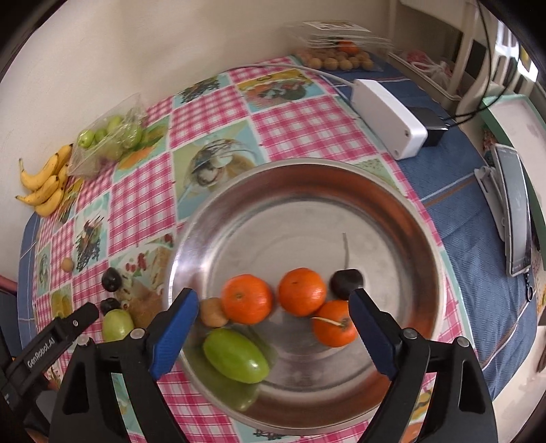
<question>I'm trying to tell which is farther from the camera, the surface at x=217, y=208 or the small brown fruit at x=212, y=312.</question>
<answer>The surface at x=217, y=208 is further.</answer>
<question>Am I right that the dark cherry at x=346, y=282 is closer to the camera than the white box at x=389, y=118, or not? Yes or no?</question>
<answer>Yes</answer>
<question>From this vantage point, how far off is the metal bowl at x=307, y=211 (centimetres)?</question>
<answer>It's about 19.5 centimetres away.</answer>
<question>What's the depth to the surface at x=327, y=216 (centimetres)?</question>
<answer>The depth is 19.1 centimetres.</answer>
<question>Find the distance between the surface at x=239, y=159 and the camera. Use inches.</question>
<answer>9.2 inches or so.</answer>
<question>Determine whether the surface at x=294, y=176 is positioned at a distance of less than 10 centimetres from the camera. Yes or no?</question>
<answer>No</answer>
